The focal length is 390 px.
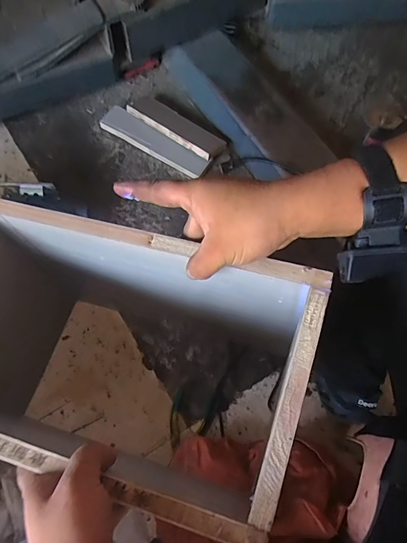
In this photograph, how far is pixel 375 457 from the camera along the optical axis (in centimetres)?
54.0

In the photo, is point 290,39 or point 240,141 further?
point 290,39

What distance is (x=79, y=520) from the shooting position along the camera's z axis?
0.242m

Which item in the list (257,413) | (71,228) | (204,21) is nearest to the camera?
(71,228)

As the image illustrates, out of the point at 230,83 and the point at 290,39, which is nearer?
the point at 230,83

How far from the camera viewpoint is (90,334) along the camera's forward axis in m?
0.782

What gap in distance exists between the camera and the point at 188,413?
0.716m

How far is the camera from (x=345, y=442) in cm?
67.9

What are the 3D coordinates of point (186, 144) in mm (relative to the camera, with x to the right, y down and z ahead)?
(-38, -283, 942)

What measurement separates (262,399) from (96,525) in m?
0.513

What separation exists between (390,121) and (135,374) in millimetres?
804

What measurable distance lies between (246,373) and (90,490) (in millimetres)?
517

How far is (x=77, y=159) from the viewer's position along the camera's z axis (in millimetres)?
970

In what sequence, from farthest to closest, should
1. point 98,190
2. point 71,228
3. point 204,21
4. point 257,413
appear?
point 204,21 → point 98,190 → point 257,413 → point 71,228

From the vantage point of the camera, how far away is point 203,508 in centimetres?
26.8

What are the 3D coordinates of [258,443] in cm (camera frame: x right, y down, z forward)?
(9.7, 30.3, 63.9)

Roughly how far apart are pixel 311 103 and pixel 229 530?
101.3cm

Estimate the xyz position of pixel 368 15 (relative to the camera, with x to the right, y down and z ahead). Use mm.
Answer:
(437, -661, 1113)

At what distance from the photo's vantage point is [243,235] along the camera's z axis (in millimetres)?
318

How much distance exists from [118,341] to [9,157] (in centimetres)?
53.4

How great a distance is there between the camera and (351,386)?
0.622 m

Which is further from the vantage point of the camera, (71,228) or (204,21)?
(204,21)

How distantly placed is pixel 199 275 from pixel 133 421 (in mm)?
471
